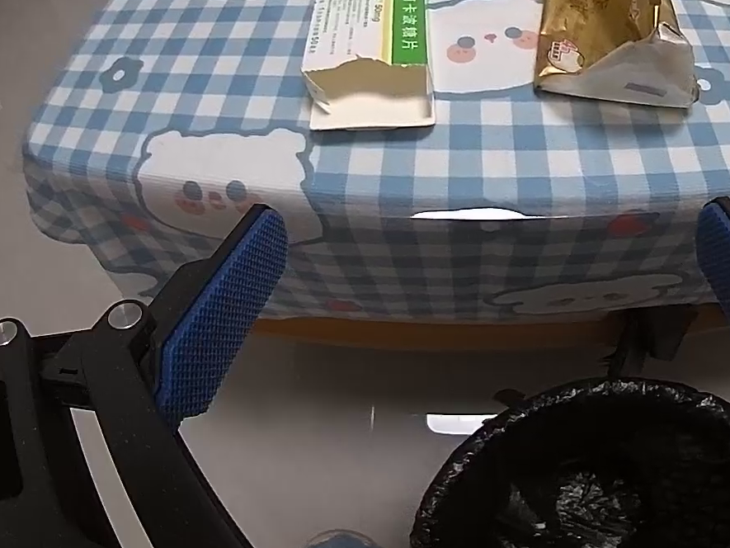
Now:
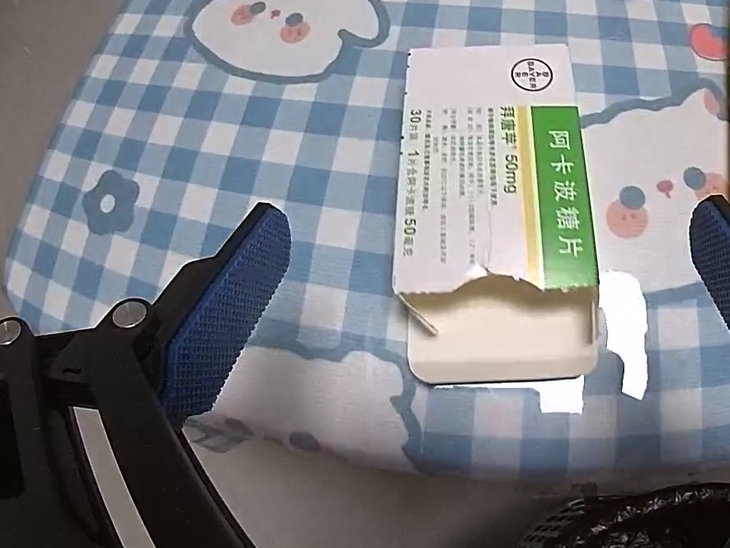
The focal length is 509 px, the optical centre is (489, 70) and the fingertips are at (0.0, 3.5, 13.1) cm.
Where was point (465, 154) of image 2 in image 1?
[351, 6]
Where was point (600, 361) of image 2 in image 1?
[437, 128]
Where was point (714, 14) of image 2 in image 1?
out of view
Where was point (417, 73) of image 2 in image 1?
out of view
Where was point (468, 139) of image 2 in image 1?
out of view
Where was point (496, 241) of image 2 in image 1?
[364, 43]
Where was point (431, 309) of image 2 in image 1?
[327, 97]
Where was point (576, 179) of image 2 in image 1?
[417, 14]
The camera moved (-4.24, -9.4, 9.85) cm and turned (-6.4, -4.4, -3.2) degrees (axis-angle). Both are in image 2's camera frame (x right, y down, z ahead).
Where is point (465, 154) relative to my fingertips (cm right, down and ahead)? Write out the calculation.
Match in image 1: (351, 6)
Lens distortion: small
Corrected for the turn = (351, 6) rotated by (6.4, 4.4, 3.2) degrees = (395, -58)
Parallax in y = -58 - 154 = -212 px
Pixels from centre = -58 - 70 = -128 px
Depth = (focal length * move down - pixels from centre * move ahead) / parallax = (509 * (-9.4) - (-128) * 9.85) / (-212) = (-4784.6 - (-1260.8)) / (-212) = -3523.8 / (-212) = 16.6 cm
Right of the camera = (x - centre x) * depth / focal length = (465 - 489) * 16.6 / 509 = -0.8 cm
Down from the camera = (y - centre y) * depth / focal length = (154 - 70) * 16.6 / 509 = 2.7 cm
Offset = (right, down, depth) - fingertips = (-0.8, 2.7, 16.6) - (0.0, 3.5, 13.1) = (-0.8, -0.8, 3.5) cm
Is that point where the fingertips would close? no
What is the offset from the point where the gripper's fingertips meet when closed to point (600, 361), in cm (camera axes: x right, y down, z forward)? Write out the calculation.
Match in image 1: (437, 128)
Lens distortion: too large to triangulate
Estimated depth ≈ 14.2 cm
Right of the camera ≈ 3.6 cm
Down from the camera ≈ 9.4 cm
Offset = (right, down, depth) - fingertips = (3.6, 9.4, 14.2) - (0.0, 3.5, 13.1) = (3.6, 5.9, 1.1) cm
Is that point where the fingertips would close? no
